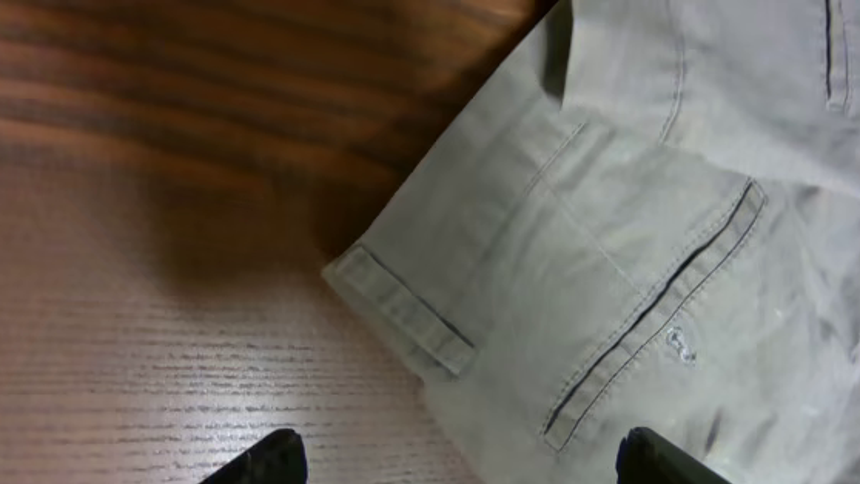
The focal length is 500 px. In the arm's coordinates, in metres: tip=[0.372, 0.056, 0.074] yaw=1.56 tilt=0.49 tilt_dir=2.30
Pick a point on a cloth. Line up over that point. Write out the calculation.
Cloth: pixel (617, 279)
Where the gripper would land: (371, 343)
Error right in the picture ~ 0.101 m
Error up in the picture ~ 0.018 m
Picture right, in the arm's axes = (cos(yaw), sin(yaw)) = (cos(1.56), sin(1.56)) = (0.011, 1.000)
Picture up, in the arm's axes = (-sin(yaw), cos(yaw)) = (-1.000, 0.011)
Move = error right * picture right + error up * picture up = 0.101 * (0.011, 1.000) + 0.018 * (-1.000, 0.011) = (-0.017, 0.101) m
Target = tip + move = (0.372, 0.056) + (-0.017, 0.101) = (0.355, 0.157) m
Length of the move = sqrt((-0.017)**2 + 0.101**2) = 0.102 m
Already lined up (within 0.02 m)? 0.102 >= 0.02, so no
